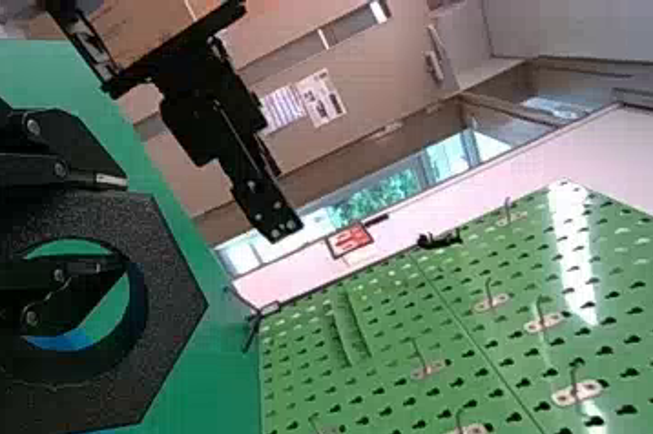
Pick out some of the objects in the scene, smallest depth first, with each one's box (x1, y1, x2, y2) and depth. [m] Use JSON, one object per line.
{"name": "metal pegboard hook", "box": [553, 359, 604, 407], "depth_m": 0.651}
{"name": "metal pegboard hook", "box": [523, 295, 564, 341], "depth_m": 0.783}
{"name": "metal pegboard hook", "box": [410, 339, 447, 379], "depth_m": 0.813}
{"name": "metal pegboard hook", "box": [474, 277, 511, 314], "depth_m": 0.876}
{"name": "red sign", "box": [326, 222, 374, 259], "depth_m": 1.555}
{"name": "white paper sheet", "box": [297, 69, 347, 128], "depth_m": 2.260}

